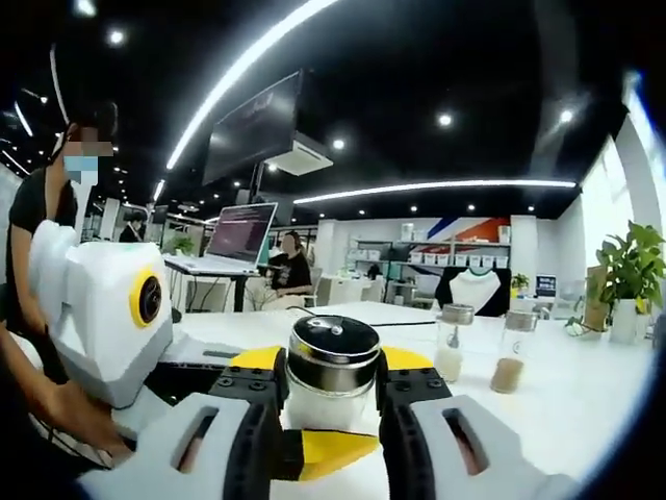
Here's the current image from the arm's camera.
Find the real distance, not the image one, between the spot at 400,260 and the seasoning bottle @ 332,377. The real-world distance between the spot at 400,260 and the seasoning bottle @ 332,377 is approximately 388.8 centimetres.
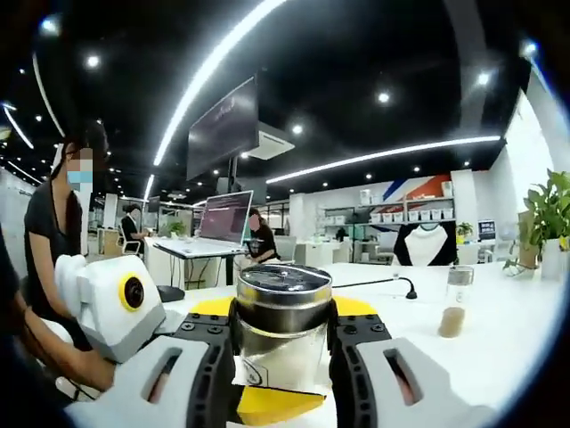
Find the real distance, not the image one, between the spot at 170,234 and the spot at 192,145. The real-world distance between the spot at 170,234 and the spot at 192,145 is approximately 252.0 centimetres.
